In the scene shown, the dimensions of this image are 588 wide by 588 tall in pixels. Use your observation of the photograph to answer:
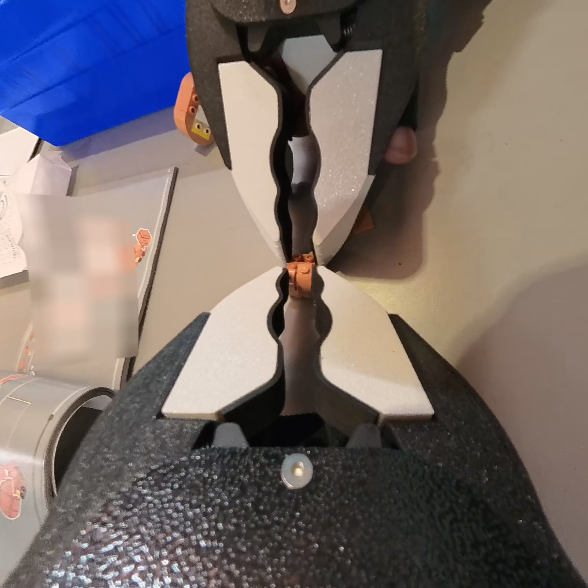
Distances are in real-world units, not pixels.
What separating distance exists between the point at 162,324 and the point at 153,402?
0.138 meters

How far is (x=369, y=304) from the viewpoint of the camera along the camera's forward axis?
0.323 ft

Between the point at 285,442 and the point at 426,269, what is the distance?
11.6 centimetres

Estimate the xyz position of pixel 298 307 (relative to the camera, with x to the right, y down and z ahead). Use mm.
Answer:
(3, 8, 156)

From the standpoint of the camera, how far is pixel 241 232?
18.7 centimetres

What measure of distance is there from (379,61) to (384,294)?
98 mm

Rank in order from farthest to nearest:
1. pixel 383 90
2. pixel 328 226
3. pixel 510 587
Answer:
pixel 328 226 > pixel 383 90 > pixel 510 587

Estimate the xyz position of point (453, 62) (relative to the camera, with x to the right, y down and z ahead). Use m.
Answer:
(0.100, -0.146, 0.161)

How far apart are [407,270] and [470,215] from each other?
0.139 ft

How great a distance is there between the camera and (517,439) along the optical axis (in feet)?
0.346

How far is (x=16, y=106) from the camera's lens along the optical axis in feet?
0.869

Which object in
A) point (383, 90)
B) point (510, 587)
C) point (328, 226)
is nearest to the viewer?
point (510, 587)

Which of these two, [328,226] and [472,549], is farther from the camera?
[328,226]

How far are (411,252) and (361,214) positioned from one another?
0.037 metres

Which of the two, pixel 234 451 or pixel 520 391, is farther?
pixel 520 391

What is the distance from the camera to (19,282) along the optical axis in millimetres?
271

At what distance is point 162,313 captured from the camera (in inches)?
7.61

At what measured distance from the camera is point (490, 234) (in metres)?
0.129

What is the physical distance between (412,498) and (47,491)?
0.194 metres

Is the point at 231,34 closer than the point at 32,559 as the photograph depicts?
No

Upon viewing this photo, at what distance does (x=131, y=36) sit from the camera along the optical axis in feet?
0.648

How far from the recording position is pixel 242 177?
12.9 centimetres

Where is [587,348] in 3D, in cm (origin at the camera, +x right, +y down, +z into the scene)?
(12.0, 2.2, 10.4)
